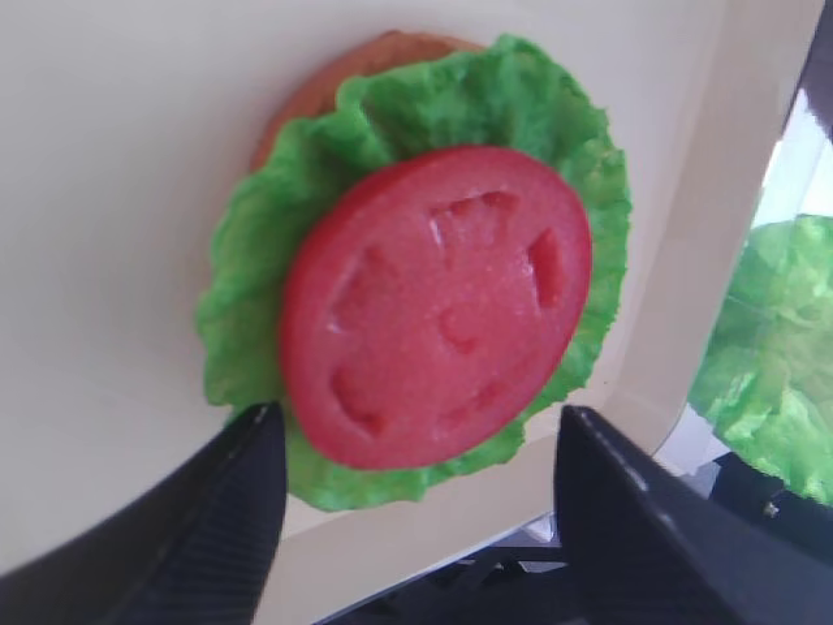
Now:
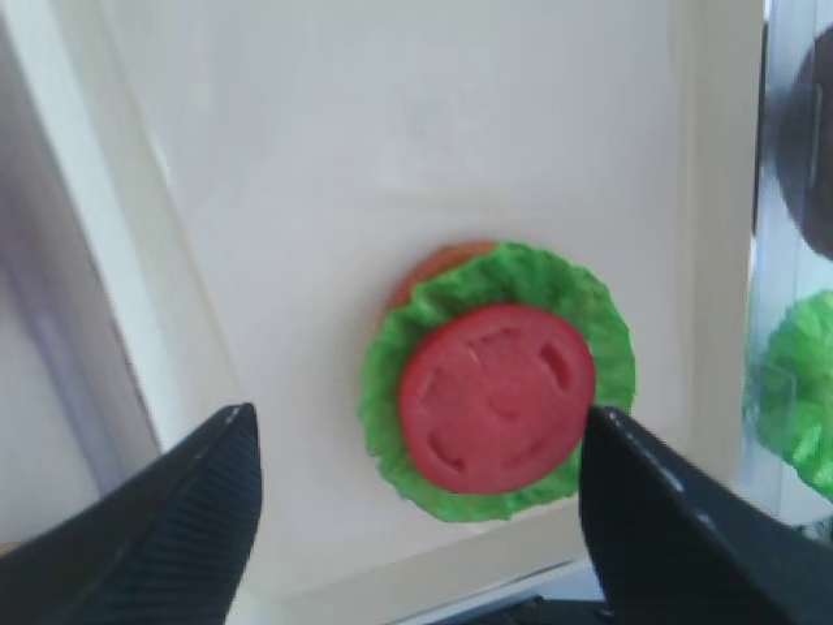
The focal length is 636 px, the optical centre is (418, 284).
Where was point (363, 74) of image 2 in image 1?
out of view
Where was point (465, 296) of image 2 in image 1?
[432, 120]
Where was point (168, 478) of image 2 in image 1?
on the gripper
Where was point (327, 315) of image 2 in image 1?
[146, 120]
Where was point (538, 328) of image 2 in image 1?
[539, 199]
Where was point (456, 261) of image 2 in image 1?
[422, 51]
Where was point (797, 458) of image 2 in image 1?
[714, 410]
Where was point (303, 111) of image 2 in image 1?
out of view
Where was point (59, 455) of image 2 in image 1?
out of view
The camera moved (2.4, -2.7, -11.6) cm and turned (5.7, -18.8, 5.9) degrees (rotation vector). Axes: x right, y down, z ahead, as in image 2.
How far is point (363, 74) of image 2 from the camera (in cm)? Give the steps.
Match in image 1: out of view, so can't triangulate
Estimated depth ≈ 22.4 cm
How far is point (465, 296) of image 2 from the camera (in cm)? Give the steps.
Match in image 1: (432, 120)
Lens distortion: small
With the camera's turn undone = (432, 120) rotated by (-5.7, 18.8, -5.9) degrees = (632, 167)
Parallax in x = 632 − 465 = 167 px
Pixels from centre = 632 − 418 = 214 px
Depth = (focal length × move right − pixels from centre × move ahead) ÷ parallax = (636 × 2.4 − 214 × (-11.6)) ÷ 167 = (1526.4 − (-2482.4)) ÷ 167 = 4008.8 ÷ 167 = 24.0 cm
